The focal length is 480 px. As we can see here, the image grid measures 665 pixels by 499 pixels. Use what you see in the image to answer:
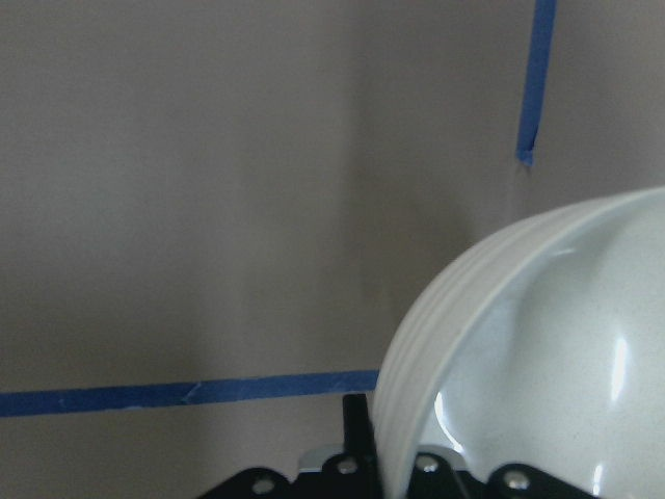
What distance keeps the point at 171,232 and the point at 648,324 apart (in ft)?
0.621

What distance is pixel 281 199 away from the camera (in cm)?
18.9

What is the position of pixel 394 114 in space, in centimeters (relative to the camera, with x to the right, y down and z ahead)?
(2.4, -5.5, 19.3)

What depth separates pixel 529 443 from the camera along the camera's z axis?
0.196 meters

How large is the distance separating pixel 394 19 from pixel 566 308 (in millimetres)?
131

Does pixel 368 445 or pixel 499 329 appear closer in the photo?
pixel 368 445

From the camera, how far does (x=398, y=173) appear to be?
19.8cm

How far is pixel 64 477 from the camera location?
193 millimetres

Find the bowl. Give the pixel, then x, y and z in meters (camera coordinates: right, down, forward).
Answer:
(540, 343), at (0.083, 0.037, 0.194)

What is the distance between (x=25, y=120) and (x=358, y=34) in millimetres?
122

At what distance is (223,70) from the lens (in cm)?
17.5

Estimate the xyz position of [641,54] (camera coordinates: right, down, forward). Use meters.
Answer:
(0.135, -0.087, 0.212)

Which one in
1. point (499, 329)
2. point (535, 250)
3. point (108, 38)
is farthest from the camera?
point (499, 329)

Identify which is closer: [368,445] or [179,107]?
[368,445]

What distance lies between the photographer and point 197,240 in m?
0.185

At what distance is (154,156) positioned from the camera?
6.92 inches

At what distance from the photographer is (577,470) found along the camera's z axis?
7.59 inches

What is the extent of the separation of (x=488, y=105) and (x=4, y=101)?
0.591ft
